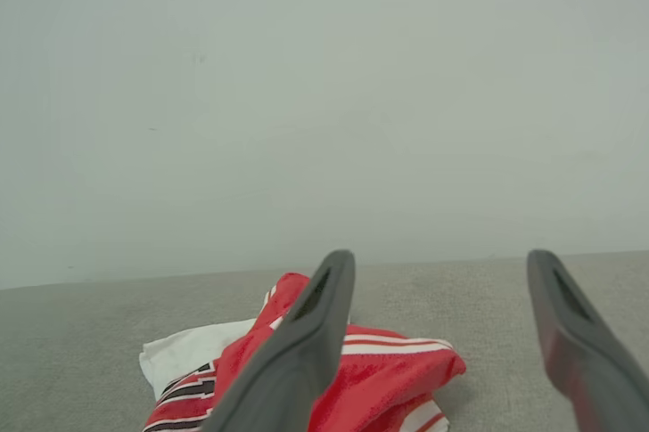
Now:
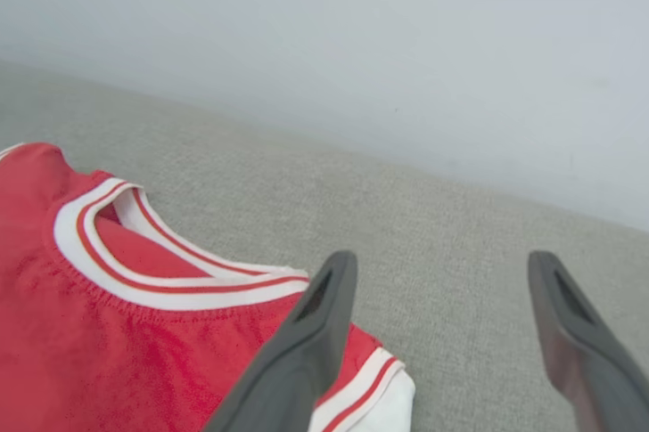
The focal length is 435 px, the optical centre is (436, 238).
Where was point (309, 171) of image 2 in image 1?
[402, 280]
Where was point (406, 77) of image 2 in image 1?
[435, 201]
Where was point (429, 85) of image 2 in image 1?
[454, 201]
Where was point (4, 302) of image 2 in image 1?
hidden
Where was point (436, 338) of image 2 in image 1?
hidden
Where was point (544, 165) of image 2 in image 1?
[566, 232]
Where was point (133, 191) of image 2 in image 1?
hidden
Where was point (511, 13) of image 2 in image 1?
[502, 130]
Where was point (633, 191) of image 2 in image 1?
[646, 229]
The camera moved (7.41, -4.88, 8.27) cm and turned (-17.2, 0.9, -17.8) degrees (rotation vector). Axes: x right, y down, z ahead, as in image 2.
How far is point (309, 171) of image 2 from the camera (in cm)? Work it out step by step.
Same point in image 1: (402, 280)
Lens distortion: small
Without the rotation = (402, 280) rotated by (17.2, -0.9, 17.8) degrees = (404, 136)
Parallax in x = 404 - 309 = 95 px
Pixels from centre = 404 - 436 = -32 px
Depth = (focal length * move right - pixels from centre * move ahead) / parallax = (435 * 7.41 - (-32) * 8.27) / 95 = (3223.35 - (-264.64)) / 95 = 3487.99 / 95 = 36.7 cm
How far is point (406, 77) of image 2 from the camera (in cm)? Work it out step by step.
Same point in image 1: (435, 201)
Lens distortion: small
Without the rotation = (435, 201) rotated by (17.2, -0.9, 17.8) degrees = (461, 64)
Parallax in x = 461 - 406 = 55 px
Pixels from centre = 461 - 436 = 25 px
Depth = (focal length * move right - pixels from centre * move ahead) / parallax = (435 * 7.41 - 25 * 8.27) / 55 = (3223.35 - 206.75) / 55 = 3016.6 / 55 = 54.8 cm
